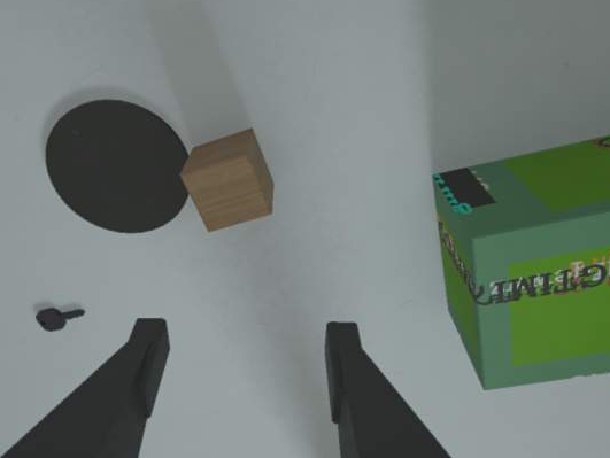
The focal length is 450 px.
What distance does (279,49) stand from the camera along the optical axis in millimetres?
235

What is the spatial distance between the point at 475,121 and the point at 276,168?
0.116 meters

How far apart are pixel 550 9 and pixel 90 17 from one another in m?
0.235

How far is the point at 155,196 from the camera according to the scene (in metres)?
0.275

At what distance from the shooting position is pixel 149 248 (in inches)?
11.86

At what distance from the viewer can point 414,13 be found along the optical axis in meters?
0.228

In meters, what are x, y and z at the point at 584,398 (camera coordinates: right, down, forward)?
(0.223, 0.136, 0.394)

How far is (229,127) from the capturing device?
0.257m

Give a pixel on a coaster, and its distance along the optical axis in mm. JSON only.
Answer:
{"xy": [117, 165], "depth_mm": 263}

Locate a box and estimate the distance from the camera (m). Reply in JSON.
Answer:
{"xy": [565, 258], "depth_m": 0.229}

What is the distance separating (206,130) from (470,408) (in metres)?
0.316

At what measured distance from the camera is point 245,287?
0.322 meters

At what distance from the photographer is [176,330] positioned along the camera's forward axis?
13.49 inches

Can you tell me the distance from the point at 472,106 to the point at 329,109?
0.079m

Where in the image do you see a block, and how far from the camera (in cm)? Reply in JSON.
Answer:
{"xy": [229, 180], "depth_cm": 23.2}

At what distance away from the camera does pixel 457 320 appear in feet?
1.016

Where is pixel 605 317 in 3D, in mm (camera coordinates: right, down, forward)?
(154, 45, 250)

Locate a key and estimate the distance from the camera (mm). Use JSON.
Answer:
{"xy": [56, 318], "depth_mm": 328}
